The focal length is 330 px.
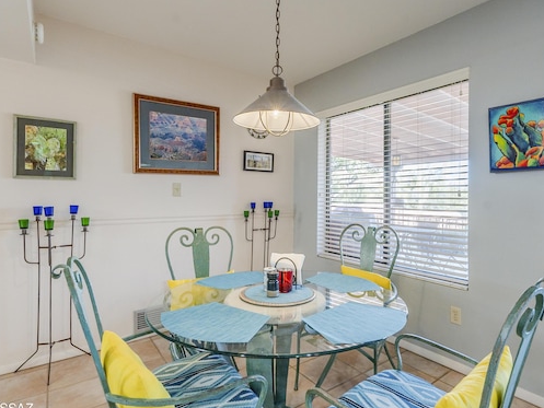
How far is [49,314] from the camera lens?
2.47 m

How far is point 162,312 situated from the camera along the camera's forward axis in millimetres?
1612

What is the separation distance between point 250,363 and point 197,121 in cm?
217

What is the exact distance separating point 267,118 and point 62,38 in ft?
5.68

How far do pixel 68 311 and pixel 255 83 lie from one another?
8.46ft

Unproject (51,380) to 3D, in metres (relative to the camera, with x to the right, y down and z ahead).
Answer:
(-1.43, 1.14, 2.27)

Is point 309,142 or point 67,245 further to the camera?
point 309,142

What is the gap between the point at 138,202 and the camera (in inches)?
110

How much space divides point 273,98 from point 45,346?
2.40m

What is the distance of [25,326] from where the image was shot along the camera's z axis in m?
2.42

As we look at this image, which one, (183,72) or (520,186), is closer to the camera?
(520,186)

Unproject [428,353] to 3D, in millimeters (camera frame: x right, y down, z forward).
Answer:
(1178, 1124, 2468)

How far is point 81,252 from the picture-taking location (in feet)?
8.45

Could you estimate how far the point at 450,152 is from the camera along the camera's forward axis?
2324 mm

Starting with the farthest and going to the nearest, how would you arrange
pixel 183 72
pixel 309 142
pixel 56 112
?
1. pixel 309 142
2. pixel 183 72
3. pixel 56 112

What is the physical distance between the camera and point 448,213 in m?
2.33

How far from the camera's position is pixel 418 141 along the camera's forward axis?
2.54 meters

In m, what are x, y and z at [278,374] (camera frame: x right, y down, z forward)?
(0.04, 0.85, 1.69)

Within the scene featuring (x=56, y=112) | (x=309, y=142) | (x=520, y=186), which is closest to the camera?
(x=520, y=186)

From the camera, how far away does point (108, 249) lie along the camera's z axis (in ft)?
8.82

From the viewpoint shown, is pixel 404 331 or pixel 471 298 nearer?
pixel 471 298

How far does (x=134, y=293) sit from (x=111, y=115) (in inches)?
56.9

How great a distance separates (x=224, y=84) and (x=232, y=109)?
24cm
